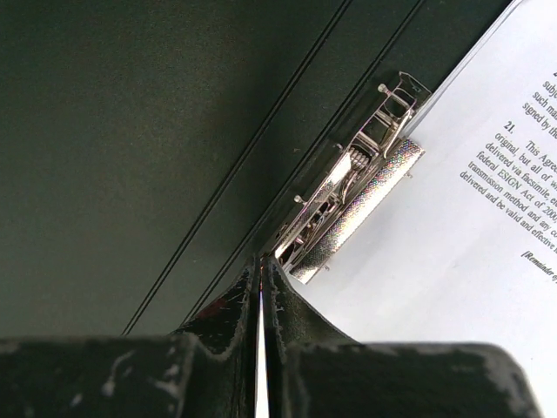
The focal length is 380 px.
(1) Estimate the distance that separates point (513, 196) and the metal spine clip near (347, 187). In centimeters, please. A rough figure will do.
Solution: 7cm.
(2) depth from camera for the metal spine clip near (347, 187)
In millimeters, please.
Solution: 144mm.
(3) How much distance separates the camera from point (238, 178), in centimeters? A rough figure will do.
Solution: 14cm.
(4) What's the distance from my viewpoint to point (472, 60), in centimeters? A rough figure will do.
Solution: 13cm.
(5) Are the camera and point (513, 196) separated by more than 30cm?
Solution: Nope.
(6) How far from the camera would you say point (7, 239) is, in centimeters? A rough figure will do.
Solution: 15cm.
